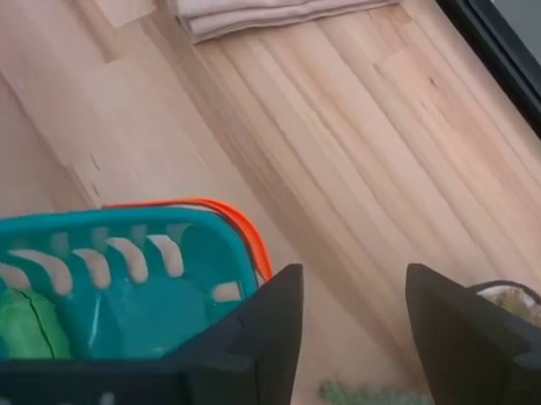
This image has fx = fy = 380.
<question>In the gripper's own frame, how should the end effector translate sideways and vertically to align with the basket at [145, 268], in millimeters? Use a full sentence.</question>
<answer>The sideways and vertical offset from the gripper's axis to the basket at [145, 268] is 147 millimeters left and 85 millimeters down.</answer>
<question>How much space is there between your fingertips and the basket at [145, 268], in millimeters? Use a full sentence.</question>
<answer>The Euclidean distance from the gripper fingertips to the basket at [145, 268] is 230 millimeters.</answer>
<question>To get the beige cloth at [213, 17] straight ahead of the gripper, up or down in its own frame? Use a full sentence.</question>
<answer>To aim directly at the beige cloth at [213, 17], the end effector must shift, in its own frame, up.</answer>
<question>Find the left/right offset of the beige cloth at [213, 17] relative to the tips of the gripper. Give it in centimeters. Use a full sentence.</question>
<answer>The lateral shift required before the jaws line up with the beige cloth at [213, 17] is 10.7 centimeters left.</answer>
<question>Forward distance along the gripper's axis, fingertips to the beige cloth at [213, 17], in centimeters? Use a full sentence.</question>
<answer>For the fingertips to be even with the beige cloth at [213, 17], the arm must advance 26.3 centimeters.</answer>
